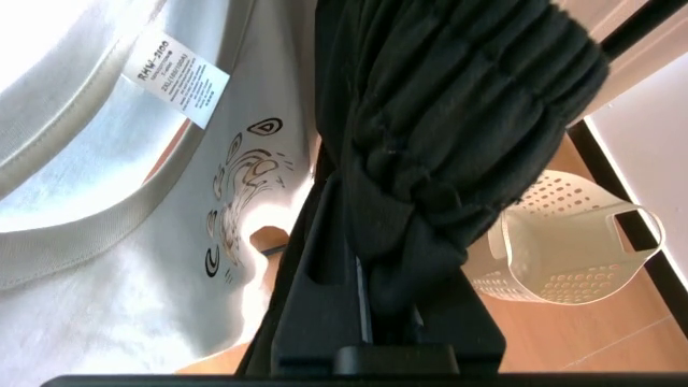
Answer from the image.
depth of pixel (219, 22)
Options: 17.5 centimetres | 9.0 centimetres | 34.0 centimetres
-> 17.5 centimetres
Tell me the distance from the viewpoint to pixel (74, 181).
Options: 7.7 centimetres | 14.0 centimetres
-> 14.0 centimetres
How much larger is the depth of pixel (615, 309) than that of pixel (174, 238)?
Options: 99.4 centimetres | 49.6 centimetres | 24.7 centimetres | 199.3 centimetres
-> 99.4 centimetres
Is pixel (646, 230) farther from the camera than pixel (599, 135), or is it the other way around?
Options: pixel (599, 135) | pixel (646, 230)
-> pixel (599, 135)
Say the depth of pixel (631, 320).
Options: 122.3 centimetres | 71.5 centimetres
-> 122.3 centimetres
